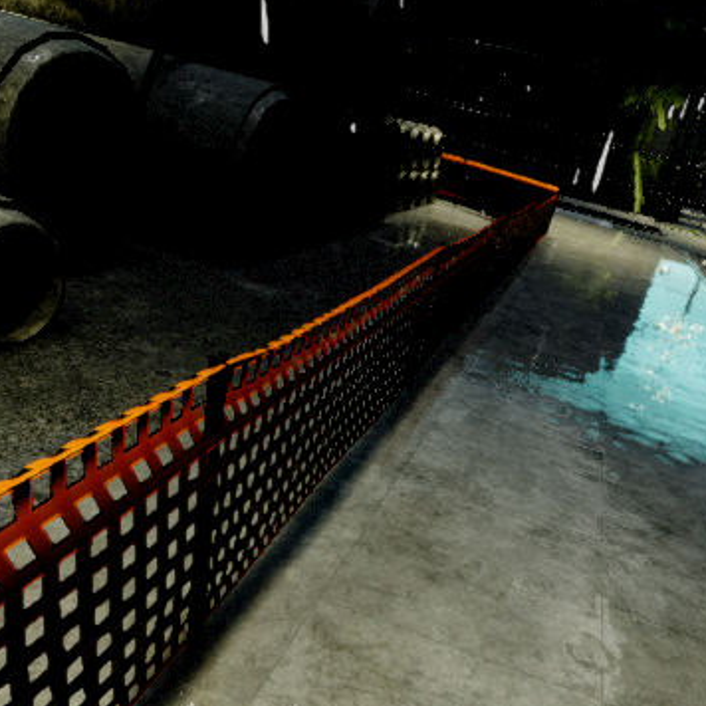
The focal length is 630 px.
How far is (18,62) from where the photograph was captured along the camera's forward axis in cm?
558

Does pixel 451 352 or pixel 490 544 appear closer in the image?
pixel 490 544

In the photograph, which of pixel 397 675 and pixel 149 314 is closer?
pixel 397 675

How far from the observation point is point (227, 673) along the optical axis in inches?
86.4

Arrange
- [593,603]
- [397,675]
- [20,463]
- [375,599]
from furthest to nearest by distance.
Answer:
[20,463] → [593,603] → [375,599] → [397,675]

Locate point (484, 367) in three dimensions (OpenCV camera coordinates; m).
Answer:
(1.25, 0.15, 5.85)

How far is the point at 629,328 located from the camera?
340 inches

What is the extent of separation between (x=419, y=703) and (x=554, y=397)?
12.3ft

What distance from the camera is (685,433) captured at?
5.25 metres

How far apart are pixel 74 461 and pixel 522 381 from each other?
12.2ft

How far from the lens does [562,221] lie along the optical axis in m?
21.1

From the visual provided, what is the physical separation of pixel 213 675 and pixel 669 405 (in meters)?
5.19

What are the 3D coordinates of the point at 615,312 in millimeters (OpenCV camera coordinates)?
(4025, -604, 9427)

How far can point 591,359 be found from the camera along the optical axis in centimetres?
680

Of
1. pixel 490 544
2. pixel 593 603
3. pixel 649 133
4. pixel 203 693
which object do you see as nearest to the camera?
pixel 203 693

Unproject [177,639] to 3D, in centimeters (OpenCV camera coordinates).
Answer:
(-62, 103, 223)

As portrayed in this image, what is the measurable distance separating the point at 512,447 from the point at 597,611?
1662 mm

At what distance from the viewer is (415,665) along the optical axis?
234 cm

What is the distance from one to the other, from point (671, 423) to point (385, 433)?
2.92 metres

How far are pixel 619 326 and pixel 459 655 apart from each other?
7.20m

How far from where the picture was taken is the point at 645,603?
2910mm

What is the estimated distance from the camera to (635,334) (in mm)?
8370

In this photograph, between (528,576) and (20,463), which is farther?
(20,463)
